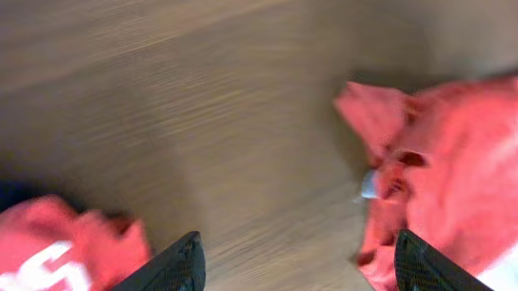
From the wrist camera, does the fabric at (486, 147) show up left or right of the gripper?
Right.

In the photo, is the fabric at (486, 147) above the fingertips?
Yes.

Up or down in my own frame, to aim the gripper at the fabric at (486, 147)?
Down.

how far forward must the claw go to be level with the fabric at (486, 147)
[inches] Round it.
9 inches.

